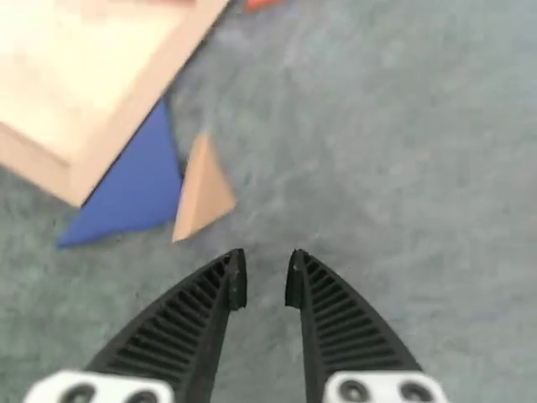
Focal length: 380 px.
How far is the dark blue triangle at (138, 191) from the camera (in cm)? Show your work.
Real size ≈ 3.1 cm
Edge pixels: (108, 170), (173, 217)
Size in the image = √((173 − 108)² + (217 − 170)²) = 80 px
Depth = focal length × real size ÷ size in the image = 380 × 3.1 ÷ 80 = 14.7 cm
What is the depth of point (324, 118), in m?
0.20
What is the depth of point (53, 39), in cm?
14.7
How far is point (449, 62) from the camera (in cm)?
24.9
